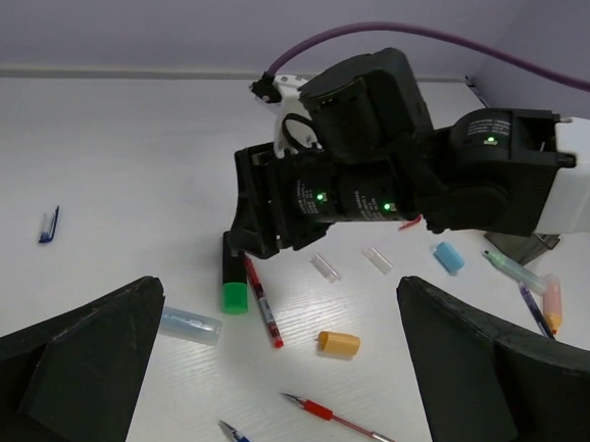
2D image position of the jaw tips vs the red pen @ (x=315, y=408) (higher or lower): higher
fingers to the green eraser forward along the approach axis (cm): 14.6
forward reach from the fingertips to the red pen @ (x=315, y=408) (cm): 3.7
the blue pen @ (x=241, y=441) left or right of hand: left
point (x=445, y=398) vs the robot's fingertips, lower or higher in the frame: lower
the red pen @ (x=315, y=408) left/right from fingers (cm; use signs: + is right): 2.7
